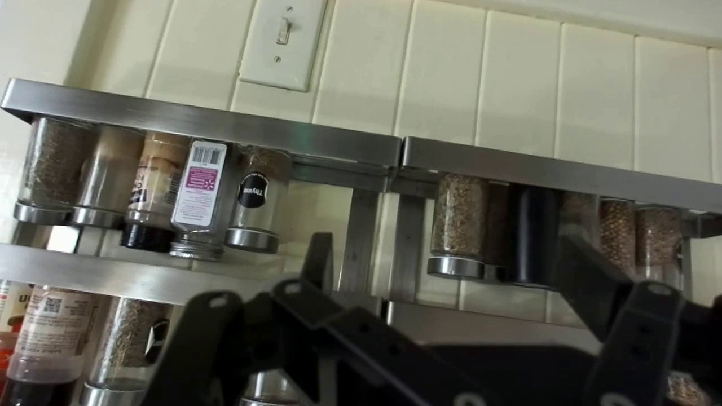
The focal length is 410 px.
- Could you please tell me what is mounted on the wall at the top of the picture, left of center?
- A light switch
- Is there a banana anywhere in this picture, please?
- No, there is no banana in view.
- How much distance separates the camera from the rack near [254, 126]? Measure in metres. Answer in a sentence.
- Measured from the camera, the rack near [254, 126] is 0.321 meters away.
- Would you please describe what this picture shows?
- A black robotic gripper is in front of metal shelves holding jars and bottles of spices, mounted on a pale paneled wall with a light switch above.
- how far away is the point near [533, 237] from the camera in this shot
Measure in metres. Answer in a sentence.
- The z-distance from the camera to the point near [533, 237] is 0.321 meters.
